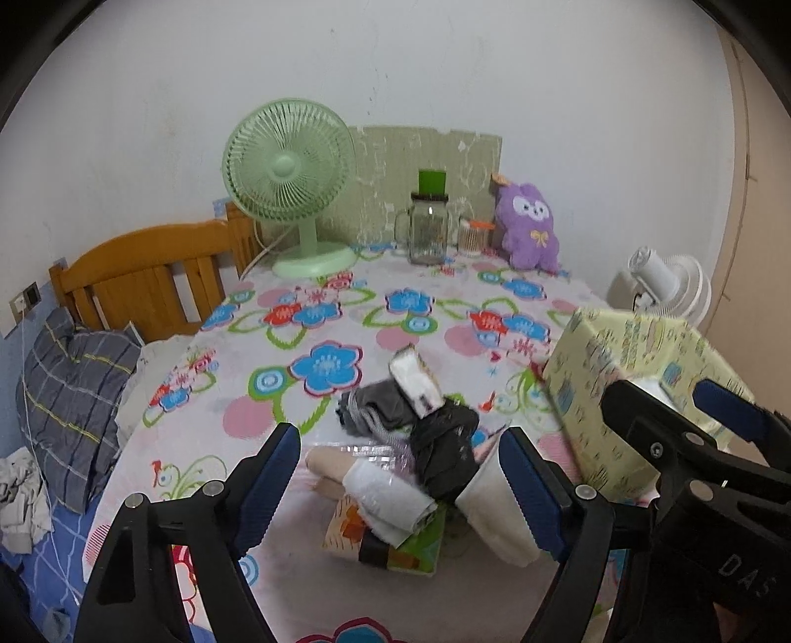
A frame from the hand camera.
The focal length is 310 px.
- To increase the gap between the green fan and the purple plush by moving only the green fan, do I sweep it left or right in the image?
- left
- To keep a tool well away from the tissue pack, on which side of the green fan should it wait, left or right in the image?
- left
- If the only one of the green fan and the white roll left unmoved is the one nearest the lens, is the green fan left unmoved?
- no
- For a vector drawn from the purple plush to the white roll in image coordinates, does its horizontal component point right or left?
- left
